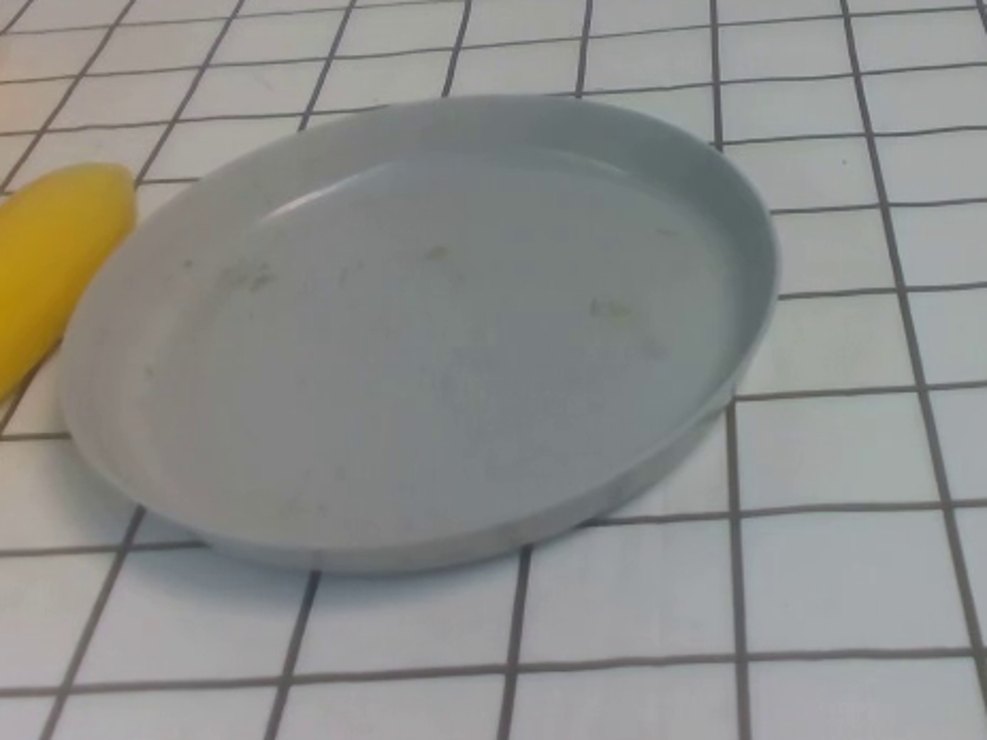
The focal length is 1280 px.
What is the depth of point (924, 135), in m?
0.392
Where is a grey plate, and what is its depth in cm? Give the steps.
Location: (427, 333)
Endpoints: (64, 407), (777, 264)
Apparent span = √((777 − 64)² + (407 − 264)²) = 727 px
True span ≈ 17.7 cm
Depth = focal length × true span / apparent span = 1280 × 17.7 / 727 = 31.2 cm
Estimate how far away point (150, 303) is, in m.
0.348
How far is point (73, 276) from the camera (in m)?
0.345
